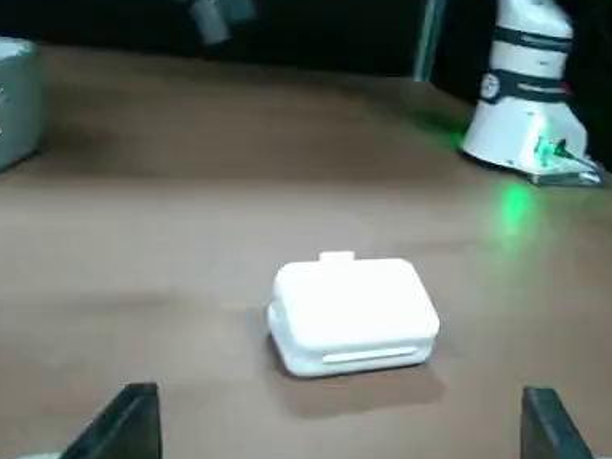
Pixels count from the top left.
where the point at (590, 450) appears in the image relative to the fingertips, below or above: below
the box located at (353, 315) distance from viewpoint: 41.4 cm
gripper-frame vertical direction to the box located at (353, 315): down
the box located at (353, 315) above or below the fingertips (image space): above
